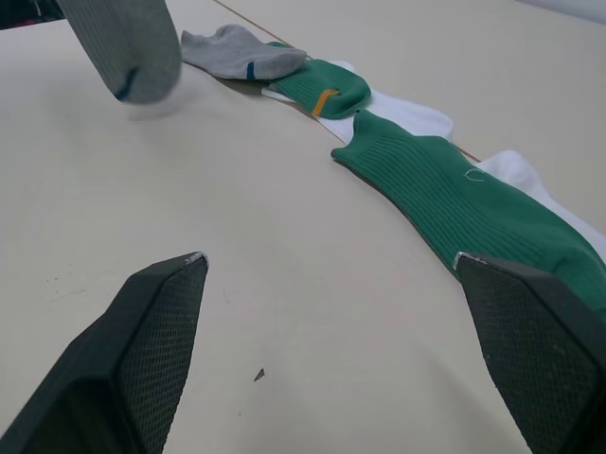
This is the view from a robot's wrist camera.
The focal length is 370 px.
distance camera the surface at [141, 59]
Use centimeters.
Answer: 28.5 centimeters.
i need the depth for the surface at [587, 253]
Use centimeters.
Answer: 19.0 centimeters.
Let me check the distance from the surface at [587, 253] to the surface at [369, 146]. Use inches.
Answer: 5.9 inches.
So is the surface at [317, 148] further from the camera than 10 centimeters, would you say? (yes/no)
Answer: Yes.
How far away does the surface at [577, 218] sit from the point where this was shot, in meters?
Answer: 0.231 meters.
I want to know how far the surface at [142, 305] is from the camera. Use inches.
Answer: 2.7 inches.
